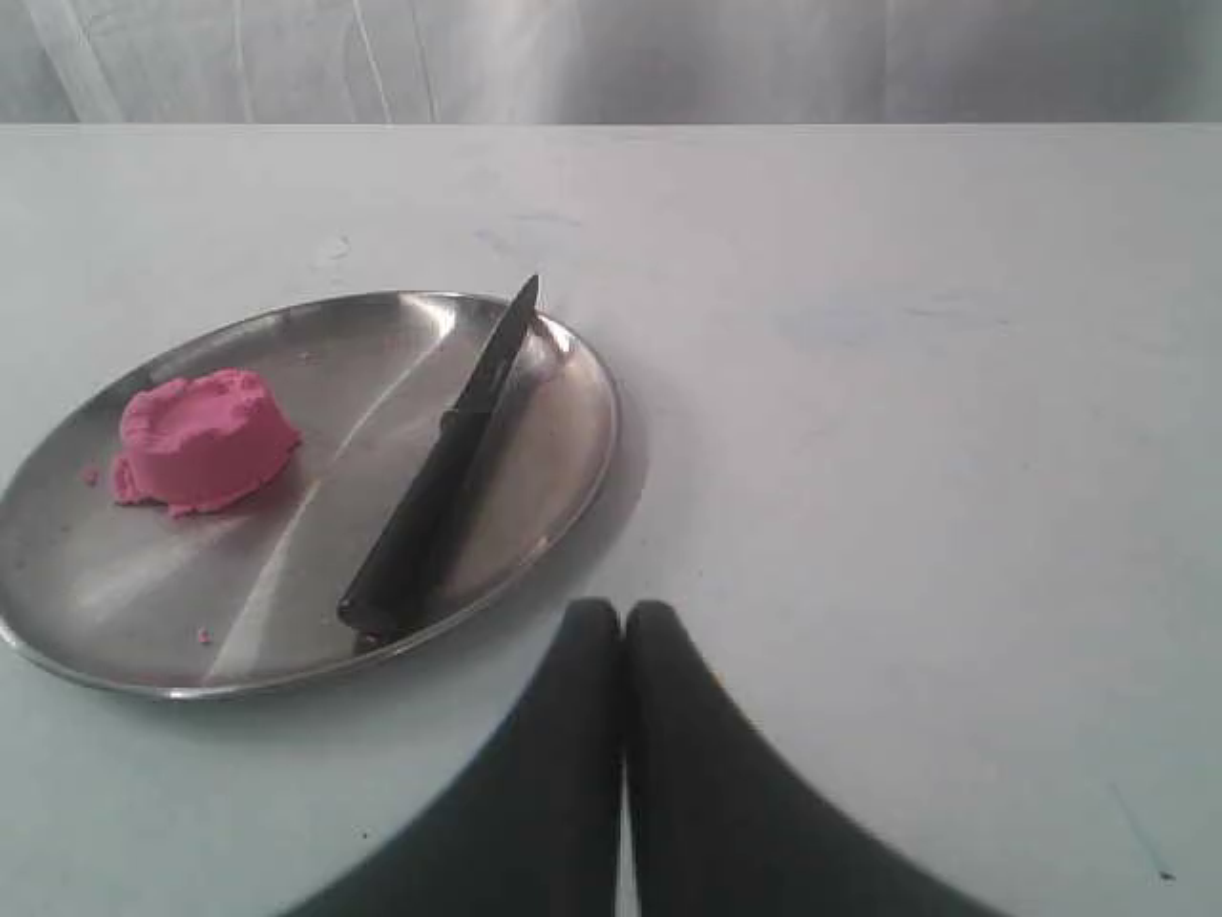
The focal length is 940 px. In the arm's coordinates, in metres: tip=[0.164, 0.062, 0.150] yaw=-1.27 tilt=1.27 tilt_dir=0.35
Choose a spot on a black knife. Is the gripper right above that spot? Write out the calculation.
Black knife: pixel (442, 478)
Where the gripper would land: below the image
Offset right in the image ≈ -0.086 m
Offset up in the image ≈ 0.219 m
Image right, in the arm's axes = (cos(yaw), sin(yaw)) = (cos(-1.27), sin(-1.27)) = (0.296, -0.955)
Image up, in the arm's axes = (-sin(yaw), cos(yaw)) = (0.955, 0.296)
Move = offset right × image right + offset up × image up = -0.086 × (0.296, -0.955) + 0.219 × (0.955, 0.296) = (0.184, 0.147) m
New position = tip + move = (0.164, 0.062) + (0.184, 0.147) = (0.348, 0.209) m
Length of the move = √(0.184² + 0.147²) = 0.236 m
Lined up (within 0.02 m)? 0.236 ≥ 0.02, so no
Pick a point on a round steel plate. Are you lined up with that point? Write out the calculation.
Round steel plate: pixel (573, 383)
Where the gripper would land: below the image
Offset right in the image ≈ -0.035 m
Offset up in the image ≈ 0.302 m
Image right, in the arm's axes = (cos(yaw), sin(yaw)) = (cos(-1.27), sin(-1.27)) = (0.296, -0.955)
Image up, in the arm's axes = (-sin(yaw), cos(yaw)) = (0.955, 0.296)
Move = offset right × image right + offset up × image up = -0.035 × (0.296, -0.955) + 0.302 × (0.955, 0.296) = (0.278, 0.123) m
New position = tip + move = (0.164, 0.062) + (0.278, 0.123) = (0.442, 0.185) m
Length of the move = √(0.278² + 0.123²) = 0.304 m
Lined up (within 0.02 m)? 0.304 ≥ 0.02, so no
